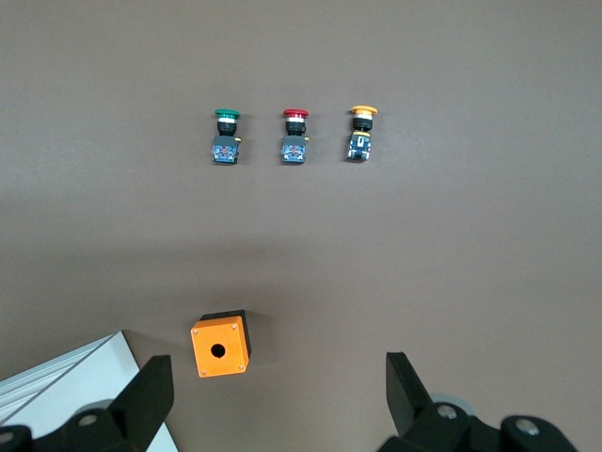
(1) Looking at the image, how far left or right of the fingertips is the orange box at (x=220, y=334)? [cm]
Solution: Left by 10.9 centimetres.
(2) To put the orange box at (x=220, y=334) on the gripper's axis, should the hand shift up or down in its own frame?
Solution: Down.
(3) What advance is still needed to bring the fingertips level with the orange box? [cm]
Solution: ~36.5 centimetres.
